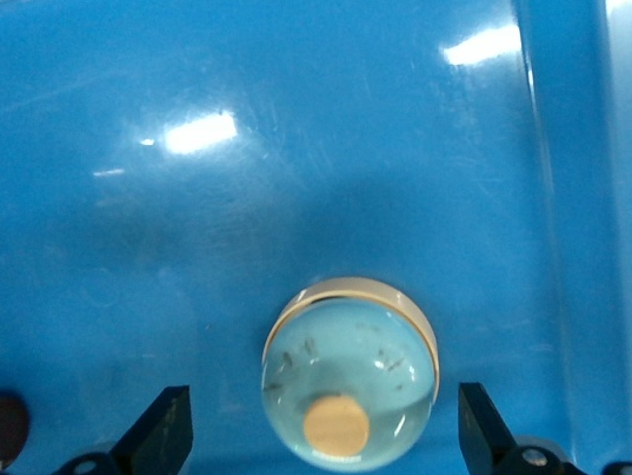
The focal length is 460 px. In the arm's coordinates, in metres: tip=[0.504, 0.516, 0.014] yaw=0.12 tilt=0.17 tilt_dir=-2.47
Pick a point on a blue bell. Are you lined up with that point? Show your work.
Blue bell: pixel (350, 376)
Going straight down, the gripper lands at: (324, 392)
Error right in the picture: about 0.013 m
Error up in the picture: about 0.020 m
Picture right, in the arm's axes = (cos(yaw), sin(yaw)) = (cos(0.12), sin(0.12)) = (0.993, 0.120)
Picture up, in the arm's axes = (-sin(yaw), cos(yaw)) = (-0.120, 0.993)
Move = error right * picture right + error up * picture up = 0.013 * (0.993, 0.120) + 0.020 * (-0.120, 0.993) = (0.011, 0.021) m
New position = tip + move = (0.504, 0.516) + (0.011, 0.021) = (0.515, 0.537) m
Distance to move = sqrt(0.011^2 + 0.021^2) = 0.024 m
Lined up (within 0.02 m)? 0.024 >= 0.02, so no
